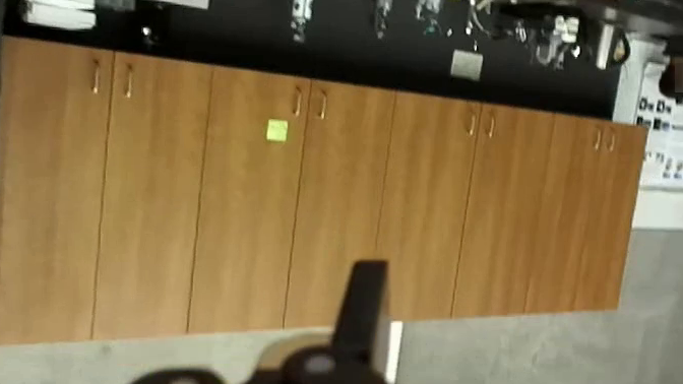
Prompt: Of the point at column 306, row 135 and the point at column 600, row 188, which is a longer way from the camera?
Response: The point at column 600, row 188.

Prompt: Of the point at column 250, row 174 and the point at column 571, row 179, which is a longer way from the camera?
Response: The point at column 571, row 179.

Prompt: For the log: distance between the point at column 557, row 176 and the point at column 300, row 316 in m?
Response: About 1.40 m.

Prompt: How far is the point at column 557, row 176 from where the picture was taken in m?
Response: About 3.55 m.

